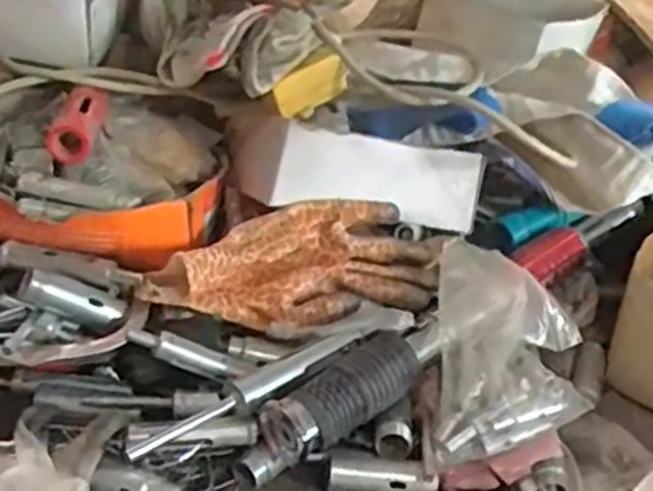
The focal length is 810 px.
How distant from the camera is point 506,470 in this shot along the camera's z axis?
49.9cm

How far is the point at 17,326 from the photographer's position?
514 mm

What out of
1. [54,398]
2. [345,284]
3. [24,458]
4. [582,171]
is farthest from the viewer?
[582,171]

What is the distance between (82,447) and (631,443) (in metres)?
0.358

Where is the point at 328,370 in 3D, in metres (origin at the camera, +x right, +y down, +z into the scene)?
(0.001, 0.079, 0.510)

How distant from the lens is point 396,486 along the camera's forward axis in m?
0.503

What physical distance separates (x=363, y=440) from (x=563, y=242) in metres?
0.229

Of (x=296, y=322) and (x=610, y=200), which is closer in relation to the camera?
(x=296, y=322)

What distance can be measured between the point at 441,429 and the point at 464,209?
0.630ft

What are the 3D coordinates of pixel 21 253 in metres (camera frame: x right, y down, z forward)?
(-0.204, 0.006, 0.533)

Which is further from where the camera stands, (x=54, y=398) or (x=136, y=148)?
(x=136, y=148)

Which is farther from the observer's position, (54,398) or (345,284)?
(345,284)

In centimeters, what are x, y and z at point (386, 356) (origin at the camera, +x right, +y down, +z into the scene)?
(3.9, 7.2, 52.0)

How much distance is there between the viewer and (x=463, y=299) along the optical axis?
569mm

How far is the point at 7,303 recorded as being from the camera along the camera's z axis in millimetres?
528

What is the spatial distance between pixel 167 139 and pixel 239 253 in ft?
0.390

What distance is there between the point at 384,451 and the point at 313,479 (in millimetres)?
50

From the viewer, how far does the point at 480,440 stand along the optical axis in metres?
0.510

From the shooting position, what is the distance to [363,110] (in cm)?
59.8

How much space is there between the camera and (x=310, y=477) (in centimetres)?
52.3

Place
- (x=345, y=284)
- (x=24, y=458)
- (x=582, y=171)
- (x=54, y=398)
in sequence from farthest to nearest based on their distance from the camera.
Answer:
(x=582, y=171)
(x=345, y=284)
(x=54, y=398)
(x=24, y=458)

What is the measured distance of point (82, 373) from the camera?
0.539 meters

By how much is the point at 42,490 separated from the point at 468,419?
0.850 ft
